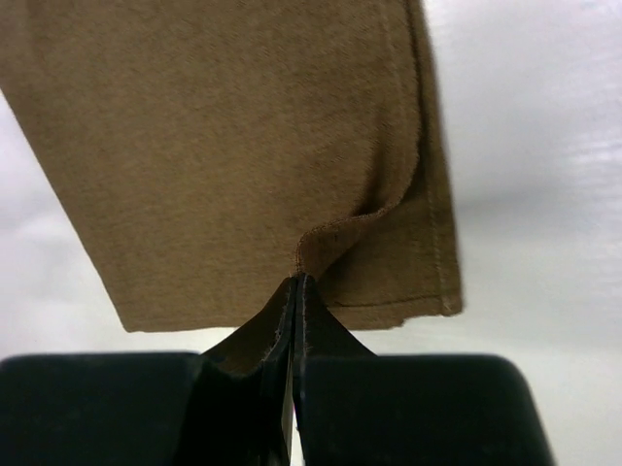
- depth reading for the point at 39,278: 14.1 in
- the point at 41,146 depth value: 10.3 in
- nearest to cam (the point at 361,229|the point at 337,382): the point at 337,382
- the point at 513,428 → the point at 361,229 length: 5.8 in
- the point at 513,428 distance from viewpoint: 1.2 in
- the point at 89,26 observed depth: 7.8 in
